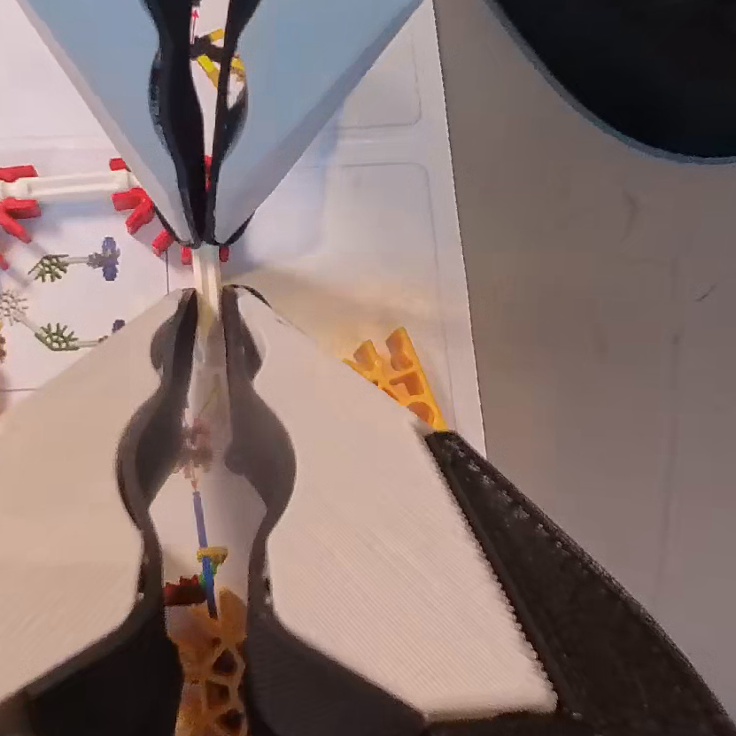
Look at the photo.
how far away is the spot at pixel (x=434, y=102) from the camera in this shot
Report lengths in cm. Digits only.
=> 17.3
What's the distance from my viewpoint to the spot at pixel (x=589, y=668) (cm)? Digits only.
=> 7.3
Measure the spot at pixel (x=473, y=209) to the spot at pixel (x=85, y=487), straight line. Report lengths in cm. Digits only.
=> 11.7
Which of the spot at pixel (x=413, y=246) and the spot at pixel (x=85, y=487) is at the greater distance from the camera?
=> spot at pixel (x=413, y=246)
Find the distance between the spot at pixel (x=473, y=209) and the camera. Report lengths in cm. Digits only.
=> 17.0
